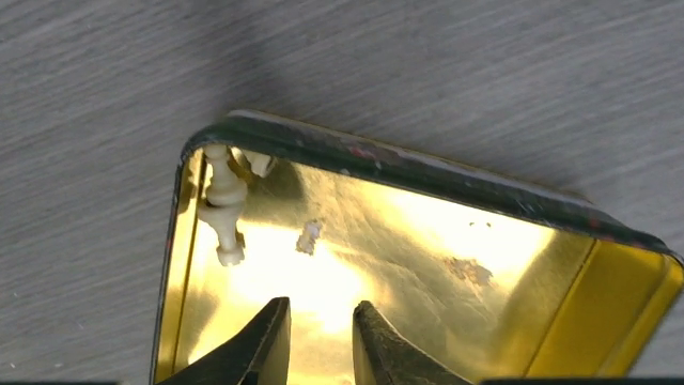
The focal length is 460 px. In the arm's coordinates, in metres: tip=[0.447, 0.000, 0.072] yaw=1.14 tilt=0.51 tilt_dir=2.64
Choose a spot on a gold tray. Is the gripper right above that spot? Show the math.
Gold tray: pixel (524, 298)
Where the gripper would land: (315, 251)
Error right in the image ≈ 0.095 m
Error up in the image ≈ -0.026 m
Image right, in the arm's axes = (cos(yaw), sin(yaw)) = (cos(1.14), sin(1.14)) = (0.418, 0.909)
Image up, in the arm's axes = (-sin(yaw), cos(yaw)) = (-0.909, 0.418)
Move = error right × image right + error up × image up = 0.095 × (0.418, 0.909) + (-0.026) × (-0.909, 0.418) = (0.063, 0.075) m
Goal = tip + move = (0.447, 0.000) + (0.063, 0.075) = (0.510, 0.075) m
Length of the move = √(0.063² + 0.075²) = 0.098 m
Lined up (within 0.02 m)? 0.098 ≥ 0.02, so no
